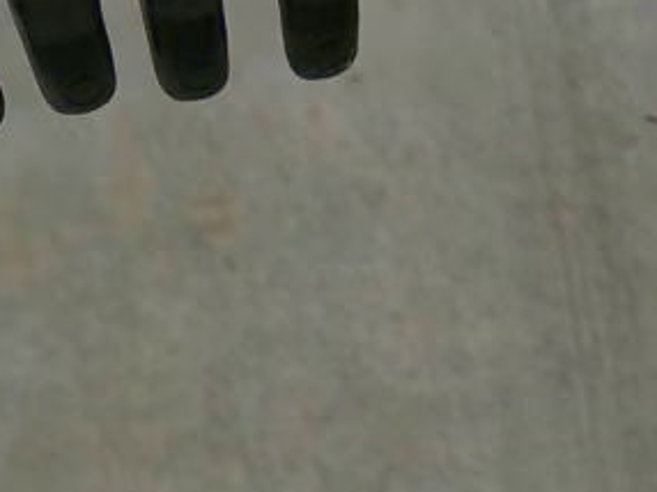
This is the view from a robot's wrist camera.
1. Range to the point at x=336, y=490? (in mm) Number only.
621
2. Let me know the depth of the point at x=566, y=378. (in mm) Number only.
642
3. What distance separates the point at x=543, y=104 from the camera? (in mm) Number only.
664
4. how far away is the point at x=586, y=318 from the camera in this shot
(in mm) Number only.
648
